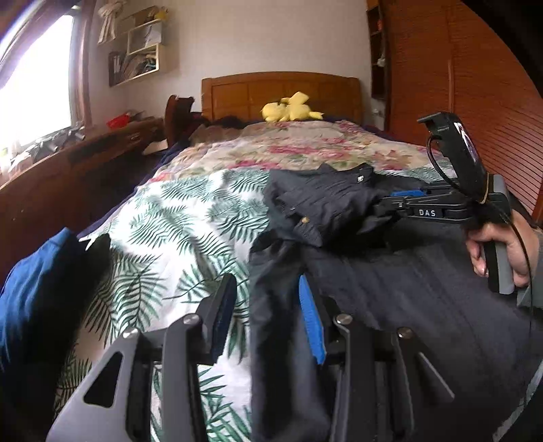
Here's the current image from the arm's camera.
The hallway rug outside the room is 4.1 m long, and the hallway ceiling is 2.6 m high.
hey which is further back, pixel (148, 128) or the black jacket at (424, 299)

Pixel (148, 128) is the more distant one.

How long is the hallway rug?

The hallway rug is 4.1 m long.

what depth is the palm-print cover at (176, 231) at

It's 0.354 meters away.

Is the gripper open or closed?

Open

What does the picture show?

A bedroom with a dark garment spread over a leaf-patterned bed cover, a yellow plush toy by the wooden headboard, and a hand holding a black device at the right.

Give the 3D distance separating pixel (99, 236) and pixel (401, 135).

Close to 1.793 meters.

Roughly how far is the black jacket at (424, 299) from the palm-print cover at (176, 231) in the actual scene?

Estimated: 0.399 meters.

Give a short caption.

Dark garment on a patterned bed

